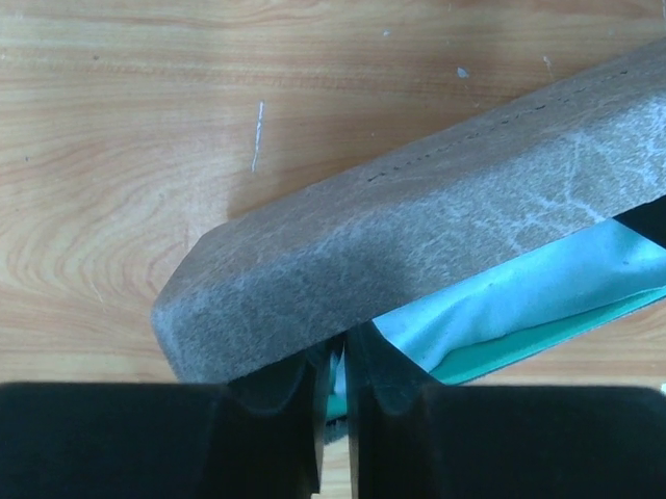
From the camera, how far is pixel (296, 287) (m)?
0.081
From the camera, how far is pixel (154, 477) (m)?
0.029
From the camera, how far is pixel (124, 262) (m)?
0.153
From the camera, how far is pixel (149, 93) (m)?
0.141
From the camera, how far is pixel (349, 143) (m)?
0.151
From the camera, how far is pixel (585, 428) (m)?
0.031
